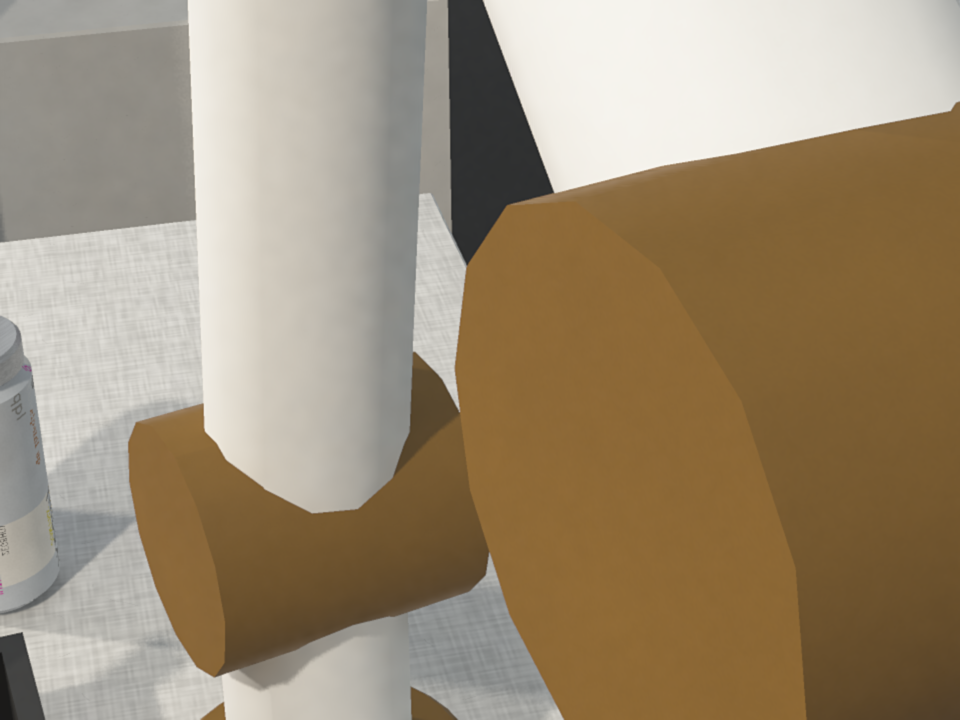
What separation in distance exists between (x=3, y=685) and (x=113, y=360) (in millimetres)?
352

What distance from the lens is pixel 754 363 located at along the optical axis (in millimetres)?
264

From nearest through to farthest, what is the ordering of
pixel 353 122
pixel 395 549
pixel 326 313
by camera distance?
pixel 353 122
pixel 326 313
pixel 395 549

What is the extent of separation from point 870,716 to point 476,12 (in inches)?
125.16

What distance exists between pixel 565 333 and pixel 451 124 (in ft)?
9.046

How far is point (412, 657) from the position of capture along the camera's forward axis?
965 mm

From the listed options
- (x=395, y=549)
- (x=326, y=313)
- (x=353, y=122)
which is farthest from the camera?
(x=395, y=549)

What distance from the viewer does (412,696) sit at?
890 mm

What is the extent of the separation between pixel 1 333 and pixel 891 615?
0.732 meters

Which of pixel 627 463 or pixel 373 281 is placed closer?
pixel 627 463

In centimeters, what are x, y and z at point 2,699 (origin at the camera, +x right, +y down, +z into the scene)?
(-20.0, 14.2, 86.7)

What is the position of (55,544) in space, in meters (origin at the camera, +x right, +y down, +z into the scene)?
(-0.206, 0.089, 1.005)

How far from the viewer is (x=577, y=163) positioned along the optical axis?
0.336m

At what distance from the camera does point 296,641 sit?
2.483 ft

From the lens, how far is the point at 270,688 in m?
0.785

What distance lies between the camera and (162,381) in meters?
1.169

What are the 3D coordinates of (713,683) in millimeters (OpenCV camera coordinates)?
(32, 45, 287)

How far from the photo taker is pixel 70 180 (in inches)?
91.38

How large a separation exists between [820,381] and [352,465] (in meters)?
0.471

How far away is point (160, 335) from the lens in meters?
1.211

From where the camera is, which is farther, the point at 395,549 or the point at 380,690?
the point at 380,690

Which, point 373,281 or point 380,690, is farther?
point 380,690

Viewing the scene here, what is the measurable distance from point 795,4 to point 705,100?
20mm
